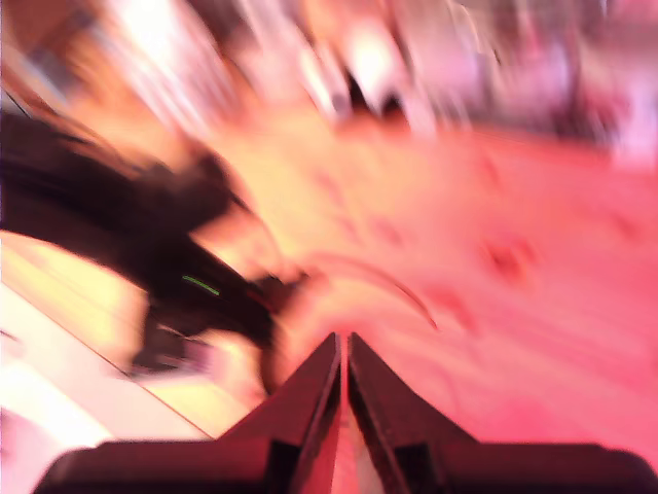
(1) what depth is the spot at pixel [219, 418] at
No need to be exact.
Solution: 0.48 m
(2) i need the depth for the spot at pixel [258, 125]
No need to be exact.
Solution: 0.80 m
(3) 0.3 m — is the spot at pixel [505, 310] closer than that to the camera?
Solution: no
